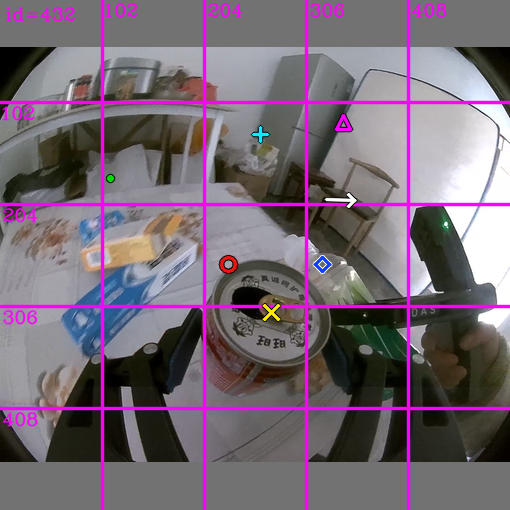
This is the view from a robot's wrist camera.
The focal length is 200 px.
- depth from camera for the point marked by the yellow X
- ~8.8 centimetres
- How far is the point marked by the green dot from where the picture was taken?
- ~82.1 centimetres
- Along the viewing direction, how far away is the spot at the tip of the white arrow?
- ~122.8 centimetres
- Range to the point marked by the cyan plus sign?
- ~181.5 centimetres
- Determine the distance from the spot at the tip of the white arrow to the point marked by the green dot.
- ~158.7 centimetres
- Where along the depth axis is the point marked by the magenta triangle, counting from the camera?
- ~141.0 centimetres
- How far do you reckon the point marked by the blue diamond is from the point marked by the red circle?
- ~17.4 centimetres
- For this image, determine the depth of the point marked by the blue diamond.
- ~15.8 centimetres
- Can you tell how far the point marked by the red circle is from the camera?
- ~30.1 centimetres
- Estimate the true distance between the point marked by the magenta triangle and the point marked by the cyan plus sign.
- ~89.7 centimetres
